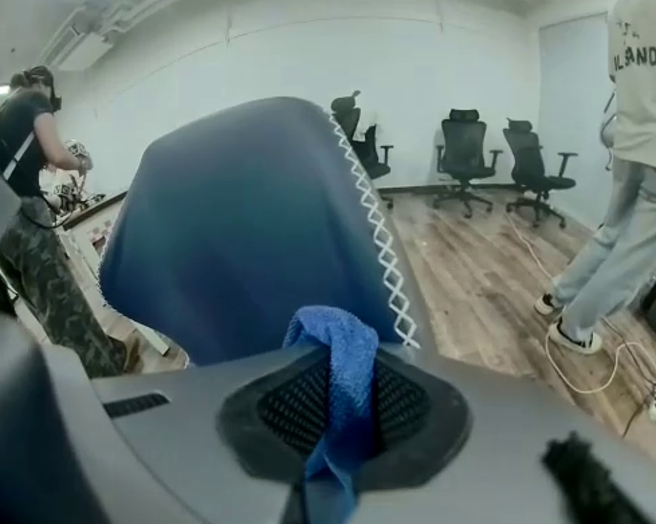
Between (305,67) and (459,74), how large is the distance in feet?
5.916

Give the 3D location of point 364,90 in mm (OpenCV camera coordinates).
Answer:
(350, -1882, 1743)

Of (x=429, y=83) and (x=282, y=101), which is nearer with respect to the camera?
(x=282, y=101)

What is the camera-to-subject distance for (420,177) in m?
2.235

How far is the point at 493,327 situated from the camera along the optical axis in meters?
0.765

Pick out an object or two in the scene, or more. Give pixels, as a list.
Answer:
- cloth [341, 350]

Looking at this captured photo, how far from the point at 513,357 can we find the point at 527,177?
1.912 metres

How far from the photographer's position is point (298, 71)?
5.493 feet

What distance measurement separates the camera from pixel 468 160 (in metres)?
1.727

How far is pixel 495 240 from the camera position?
4.171 ft

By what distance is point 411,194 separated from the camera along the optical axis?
2276 mm

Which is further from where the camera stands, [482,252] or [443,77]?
[443,77]

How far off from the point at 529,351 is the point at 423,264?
785mm

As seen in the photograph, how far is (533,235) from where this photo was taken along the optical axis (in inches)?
47.54

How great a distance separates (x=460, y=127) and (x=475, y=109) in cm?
45.4

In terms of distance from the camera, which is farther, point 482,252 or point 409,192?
point 409,192

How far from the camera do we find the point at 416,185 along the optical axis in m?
2.303

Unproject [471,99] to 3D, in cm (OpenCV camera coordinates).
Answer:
(167.3, -192.6, 159.0)
